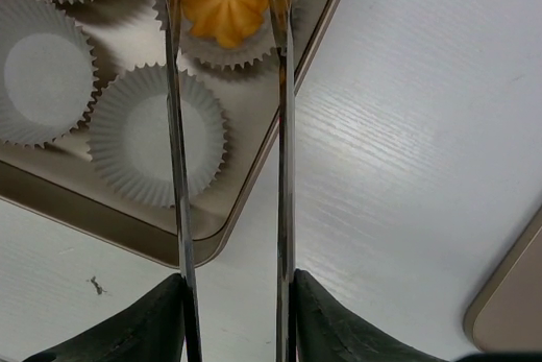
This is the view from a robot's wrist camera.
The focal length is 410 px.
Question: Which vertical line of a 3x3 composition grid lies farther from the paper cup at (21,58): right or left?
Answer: right

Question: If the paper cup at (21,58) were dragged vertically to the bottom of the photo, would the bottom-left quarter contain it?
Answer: yes

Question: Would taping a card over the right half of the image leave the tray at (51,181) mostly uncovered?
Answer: yes

